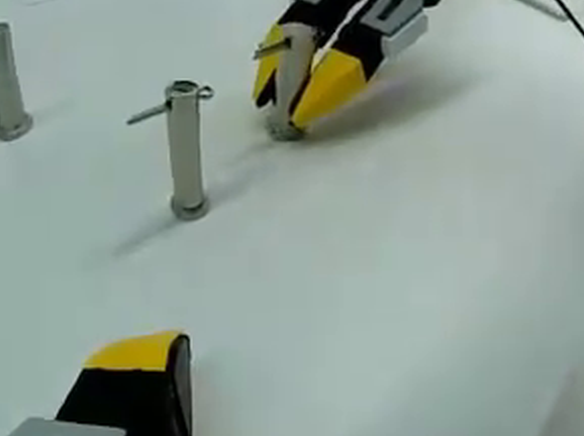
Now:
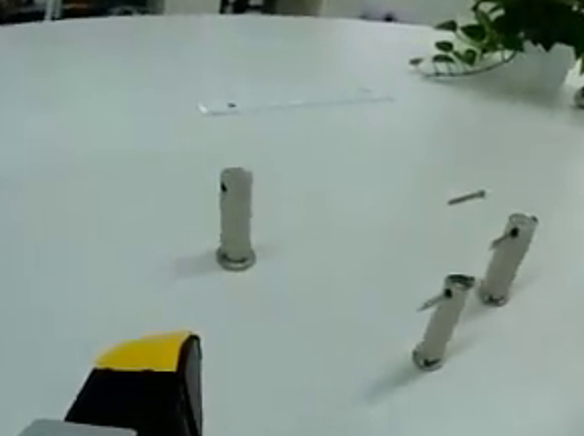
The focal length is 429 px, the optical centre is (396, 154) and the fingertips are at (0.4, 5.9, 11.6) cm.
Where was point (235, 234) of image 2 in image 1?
[5, 99]
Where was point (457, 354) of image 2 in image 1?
[228, 199]
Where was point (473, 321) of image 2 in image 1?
[252, 161]
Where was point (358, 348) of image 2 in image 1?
[114, 199]
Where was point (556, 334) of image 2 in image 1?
[369, 175]
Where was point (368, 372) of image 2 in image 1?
[125, 223]
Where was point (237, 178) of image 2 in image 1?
out of view
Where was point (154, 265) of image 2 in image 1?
out of view
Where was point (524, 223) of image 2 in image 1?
[301, 32]
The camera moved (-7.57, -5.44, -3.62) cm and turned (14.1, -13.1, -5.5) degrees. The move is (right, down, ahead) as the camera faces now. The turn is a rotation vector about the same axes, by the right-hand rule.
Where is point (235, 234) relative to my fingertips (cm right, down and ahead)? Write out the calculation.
Match in image 1: (5, 99)
Lens distortion: too large to triangulate
Depth ≈ 24.7 cm
Right of the camera ≈ -9.9 cm
Down from the camera ≈ 4.9 cm
From the fingertips = (right, down, depth) - fingertips = (-9.9, 4.9, 24.7) - (0.4, 5.9, 11.6) = (-10.3, -1.0, 13.1) cm
Between the fingers? no
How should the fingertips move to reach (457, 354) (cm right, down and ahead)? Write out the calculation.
Match in image 1: (228, 199)
Lens distortion: too large to triangulate
Depth ≈ 23.5 cm
Right of the camera ≈ 3.6 cm
Down from the camera ≈ 12.0 cm
From the fingertips = (right, down, depth) - fingertips = (3.6, 12.0, 23.5) - (0.4, 5.9, 11.6) = (3.2, 6.1, 11.9) cm
Between the fingers? no
